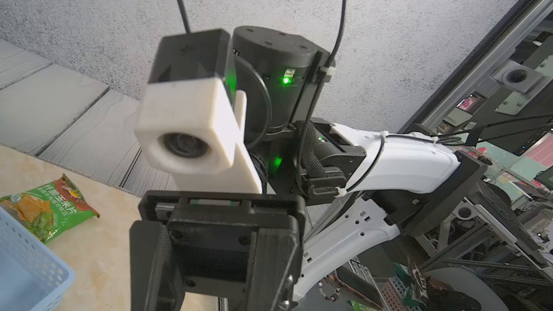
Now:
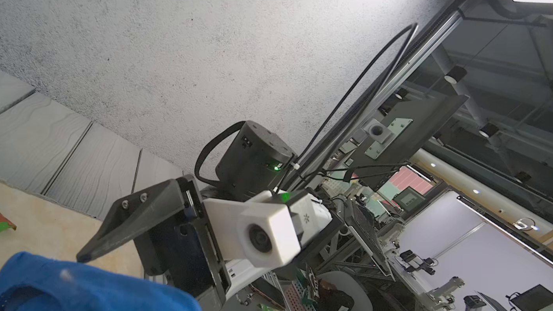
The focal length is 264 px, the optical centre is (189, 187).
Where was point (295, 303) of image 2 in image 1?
[394, 304]
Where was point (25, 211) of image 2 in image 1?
[106, 201]
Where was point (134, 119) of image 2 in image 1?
hidden
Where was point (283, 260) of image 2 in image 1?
moved
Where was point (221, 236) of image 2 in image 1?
moved
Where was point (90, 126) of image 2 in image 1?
hidden
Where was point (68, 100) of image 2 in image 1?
[138, 92]
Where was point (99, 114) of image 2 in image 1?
hidden
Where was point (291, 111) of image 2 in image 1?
[385, 70]
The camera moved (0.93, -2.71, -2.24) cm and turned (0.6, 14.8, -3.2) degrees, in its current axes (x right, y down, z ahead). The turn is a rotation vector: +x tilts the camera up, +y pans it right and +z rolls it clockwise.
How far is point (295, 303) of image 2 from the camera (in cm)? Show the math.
Same point in image 1: (394, 304)
Lens distortion: small, but non-square pixels can throw off triangulation
Depth ≈ 109.1 cm
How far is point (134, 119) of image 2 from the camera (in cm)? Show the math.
Same point in image 1: hidden, so can't triangulate
Depth ≈ 62.3 cm
